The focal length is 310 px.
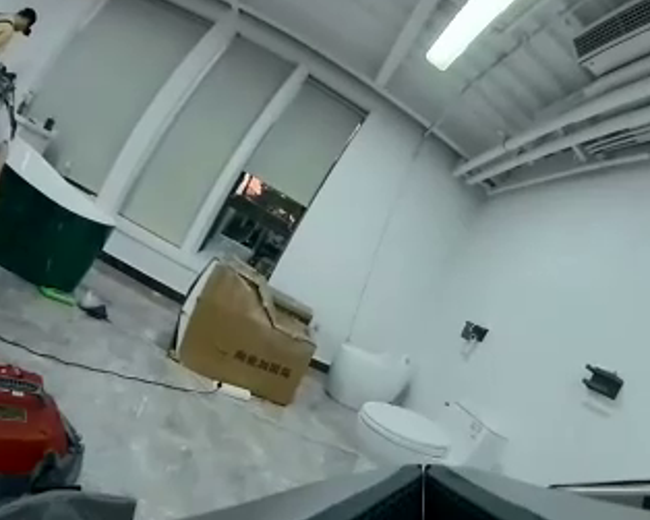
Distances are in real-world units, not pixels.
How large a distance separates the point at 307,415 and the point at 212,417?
2.309 feet

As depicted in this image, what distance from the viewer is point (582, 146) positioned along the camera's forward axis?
171.9 centimetres

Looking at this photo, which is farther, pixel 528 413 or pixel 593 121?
pixel 593 121

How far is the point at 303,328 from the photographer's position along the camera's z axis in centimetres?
223.2

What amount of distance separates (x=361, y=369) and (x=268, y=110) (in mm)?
2589

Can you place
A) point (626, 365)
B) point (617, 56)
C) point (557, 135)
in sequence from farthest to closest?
point (557, 135), point (617, 56), point (626, 365)

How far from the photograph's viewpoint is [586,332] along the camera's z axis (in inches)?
46.86

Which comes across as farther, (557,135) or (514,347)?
(557,135)

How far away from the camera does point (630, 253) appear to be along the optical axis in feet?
3.794

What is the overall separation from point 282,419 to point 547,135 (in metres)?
2.787

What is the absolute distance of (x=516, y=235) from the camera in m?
2.262

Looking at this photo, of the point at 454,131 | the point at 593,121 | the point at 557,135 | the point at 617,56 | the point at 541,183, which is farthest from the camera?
the point at 454,131

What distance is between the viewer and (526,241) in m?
2.097

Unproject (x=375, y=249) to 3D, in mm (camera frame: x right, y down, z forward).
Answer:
(488, -109, 3087)

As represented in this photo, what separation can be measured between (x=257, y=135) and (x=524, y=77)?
7.825 feet

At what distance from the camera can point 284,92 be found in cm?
314.4

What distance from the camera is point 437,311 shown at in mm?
2806

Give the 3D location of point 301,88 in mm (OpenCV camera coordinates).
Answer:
(-309, -1774, 3230)

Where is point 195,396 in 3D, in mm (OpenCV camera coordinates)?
(-702, 674, 1558)

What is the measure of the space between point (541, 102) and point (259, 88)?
2.607 metres

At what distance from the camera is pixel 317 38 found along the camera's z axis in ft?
9.585

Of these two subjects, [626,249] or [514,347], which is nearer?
[626,249]

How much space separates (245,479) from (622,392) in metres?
1.653
